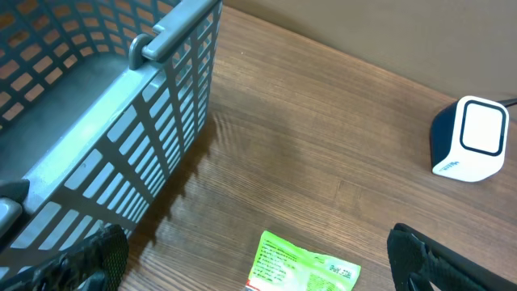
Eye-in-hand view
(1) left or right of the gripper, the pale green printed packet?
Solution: Right
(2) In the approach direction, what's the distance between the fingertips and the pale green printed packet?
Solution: 6.5 in
